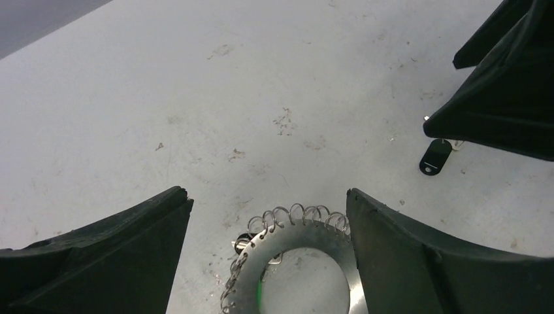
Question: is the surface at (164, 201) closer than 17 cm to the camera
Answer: Yep

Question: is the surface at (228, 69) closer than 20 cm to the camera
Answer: Nope

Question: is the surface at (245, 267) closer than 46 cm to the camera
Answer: Yep

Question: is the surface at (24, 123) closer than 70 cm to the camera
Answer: Yep

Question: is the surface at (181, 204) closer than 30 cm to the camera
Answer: Yep

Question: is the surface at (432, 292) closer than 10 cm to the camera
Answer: Yep

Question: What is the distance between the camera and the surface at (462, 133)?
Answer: Around 19.2 cm

